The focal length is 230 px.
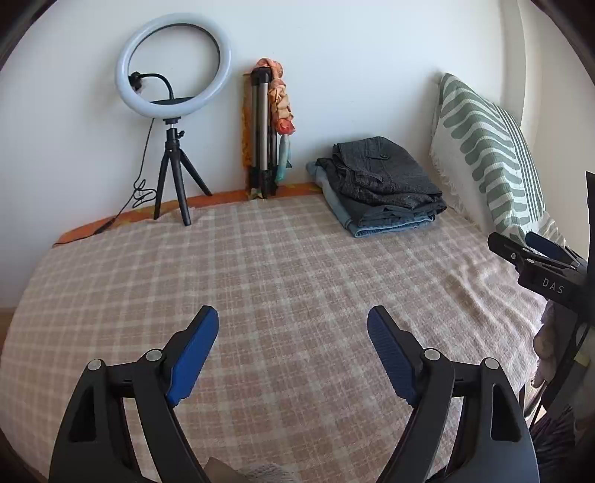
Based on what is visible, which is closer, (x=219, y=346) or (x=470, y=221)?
(x=219, y=346)

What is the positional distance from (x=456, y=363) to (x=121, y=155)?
0.640m

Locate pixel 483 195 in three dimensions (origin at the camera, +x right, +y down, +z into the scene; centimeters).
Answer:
(53.9, -14.3, 47.1)

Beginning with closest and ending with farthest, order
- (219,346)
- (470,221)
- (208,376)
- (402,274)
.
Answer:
(208,376) < (219,346) < (402,274) < (470,221)

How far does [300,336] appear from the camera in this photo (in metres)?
0.248

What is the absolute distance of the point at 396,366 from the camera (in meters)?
0.072

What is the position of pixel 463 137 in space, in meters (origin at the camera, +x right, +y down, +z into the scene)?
(0.496, -0.318, 0.473)

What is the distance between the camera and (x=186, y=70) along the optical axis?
33.7cm

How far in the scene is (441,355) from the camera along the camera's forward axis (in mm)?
64

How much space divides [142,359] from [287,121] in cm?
48.1

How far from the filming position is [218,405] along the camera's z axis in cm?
17.7

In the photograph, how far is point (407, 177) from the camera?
0.417 meters

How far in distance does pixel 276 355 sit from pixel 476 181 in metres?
0.672

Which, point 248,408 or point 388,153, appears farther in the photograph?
point 388,153

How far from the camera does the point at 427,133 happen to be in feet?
1.960

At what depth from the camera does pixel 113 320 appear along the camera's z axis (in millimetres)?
235

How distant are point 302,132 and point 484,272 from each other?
519 mm

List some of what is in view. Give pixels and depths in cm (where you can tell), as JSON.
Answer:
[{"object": "ring light", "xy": [172, 67]}, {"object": "bed", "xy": [282, 268], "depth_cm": 33.6}]
